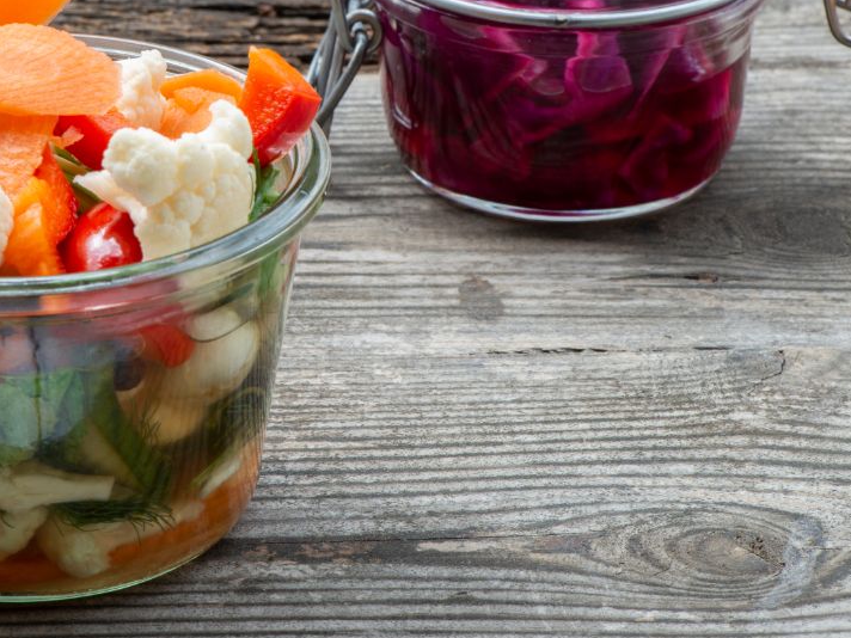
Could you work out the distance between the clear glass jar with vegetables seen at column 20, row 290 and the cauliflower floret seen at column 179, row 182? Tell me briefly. Close to 0.035 m.
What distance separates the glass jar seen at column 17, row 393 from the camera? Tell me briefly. Roughly 0.423 m from the viewpoint.
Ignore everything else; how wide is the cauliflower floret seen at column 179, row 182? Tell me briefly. It's about 0.026 m across.
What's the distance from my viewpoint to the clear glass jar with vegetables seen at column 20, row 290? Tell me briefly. 0.412 m or so.
